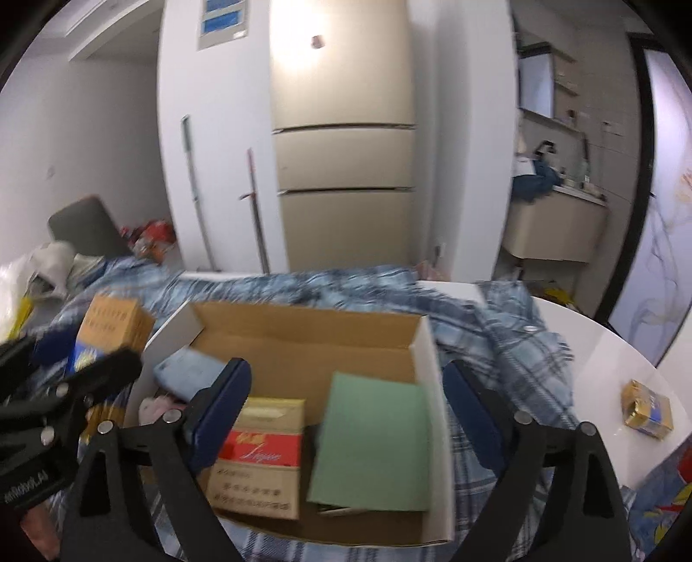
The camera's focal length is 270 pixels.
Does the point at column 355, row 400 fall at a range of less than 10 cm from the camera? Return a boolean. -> false
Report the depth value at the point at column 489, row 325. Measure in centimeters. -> 20.9 cm
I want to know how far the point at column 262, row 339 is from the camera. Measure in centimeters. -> 25.6 cm
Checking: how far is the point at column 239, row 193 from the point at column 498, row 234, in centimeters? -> 145.4 cm
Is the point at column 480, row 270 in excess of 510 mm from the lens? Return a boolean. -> true
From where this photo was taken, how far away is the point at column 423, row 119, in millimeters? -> 1226 mm
